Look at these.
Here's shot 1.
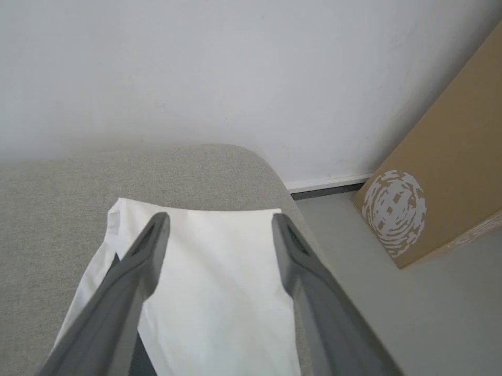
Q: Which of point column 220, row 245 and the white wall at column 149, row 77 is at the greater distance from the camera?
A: The white wall at column 149, row 77
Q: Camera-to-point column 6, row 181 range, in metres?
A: 0.271 m
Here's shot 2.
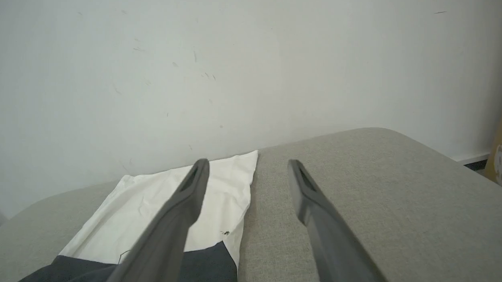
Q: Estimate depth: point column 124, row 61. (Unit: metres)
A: 0.572 m
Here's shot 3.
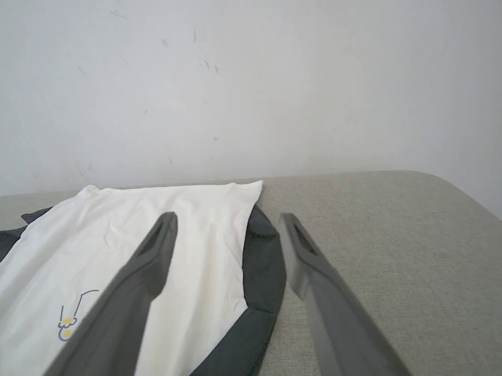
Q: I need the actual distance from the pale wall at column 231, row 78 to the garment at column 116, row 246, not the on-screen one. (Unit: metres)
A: 0.411 m
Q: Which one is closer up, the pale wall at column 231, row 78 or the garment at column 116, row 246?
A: The garment
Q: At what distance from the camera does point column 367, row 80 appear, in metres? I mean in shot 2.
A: 0.594 m
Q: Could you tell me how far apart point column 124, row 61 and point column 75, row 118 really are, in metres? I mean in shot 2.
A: 0.275 m
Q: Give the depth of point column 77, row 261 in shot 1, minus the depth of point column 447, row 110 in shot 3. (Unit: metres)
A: -0.361 m
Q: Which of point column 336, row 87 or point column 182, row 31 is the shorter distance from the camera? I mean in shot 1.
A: Point column 182, row 31
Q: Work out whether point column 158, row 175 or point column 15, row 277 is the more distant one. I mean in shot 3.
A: Point column 158, row 175
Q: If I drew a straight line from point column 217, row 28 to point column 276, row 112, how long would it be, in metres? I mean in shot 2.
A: 0.296 m
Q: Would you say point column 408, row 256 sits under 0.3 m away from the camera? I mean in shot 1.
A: No
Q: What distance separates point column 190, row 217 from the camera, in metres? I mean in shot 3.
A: 0.388 m
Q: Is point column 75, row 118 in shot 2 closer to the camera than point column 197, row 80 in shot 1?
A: No
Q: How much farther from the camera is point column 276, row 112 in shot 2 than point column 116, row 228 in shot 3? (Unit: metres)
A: 0.258 m
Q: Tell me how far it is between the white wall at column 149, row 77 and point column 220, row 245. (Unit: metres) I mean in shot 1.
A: 0.303 m
